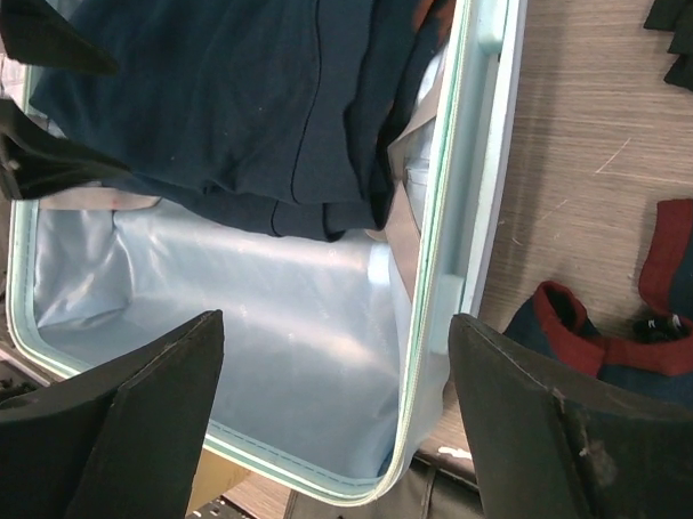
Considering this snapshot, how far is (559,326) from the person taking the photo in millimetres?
251

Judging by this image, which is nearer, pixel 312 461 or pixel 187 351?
pixel 187 351

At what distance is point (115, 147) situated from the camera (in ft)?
1.31

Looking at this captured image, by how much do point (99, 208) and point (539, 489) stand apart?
19.34 inches

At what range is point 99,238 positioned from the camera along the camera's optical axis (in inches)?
18.98

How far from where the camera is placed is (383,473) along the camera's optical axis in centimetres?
26.1

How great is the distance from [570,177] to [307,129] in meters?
0.19

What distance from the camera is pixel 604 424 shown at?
0.06 meters

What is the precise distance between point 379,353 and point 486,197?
0.18 metres

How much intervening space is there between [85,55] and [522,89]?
1.099 ft

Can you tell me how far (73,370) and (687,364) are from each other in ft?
1.46

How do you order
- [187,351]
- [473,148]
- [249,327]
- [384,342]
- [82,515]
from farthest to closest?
[249,327]
[384,342]
[473,148]
[187,351]
[82,515]

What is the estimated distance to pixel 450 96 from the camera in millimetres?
226

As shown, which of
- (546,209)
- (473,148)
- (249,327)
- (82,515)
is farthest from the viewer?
(249,327)

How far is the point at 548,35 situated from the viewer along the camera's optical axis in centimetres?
31.8

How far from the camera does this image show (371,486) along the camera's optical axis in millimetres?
250

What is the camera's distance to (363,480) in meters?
0.26

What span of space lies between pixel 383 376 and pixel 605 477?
31.6cm

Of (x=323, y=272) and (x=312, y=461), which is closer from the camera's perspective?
(x=312, y=461)

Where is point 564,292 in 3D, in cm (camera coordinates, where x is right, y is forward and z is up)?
(13.3, 27.3, -2.0)

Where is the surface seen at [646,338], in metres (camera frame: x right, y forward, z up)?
(0.184, 0.273, -0.048)

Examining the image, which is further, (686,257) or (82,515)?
(686,257)

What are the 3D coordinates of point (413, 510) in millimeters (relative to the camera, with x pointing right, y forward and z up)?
(51, 335, -191)
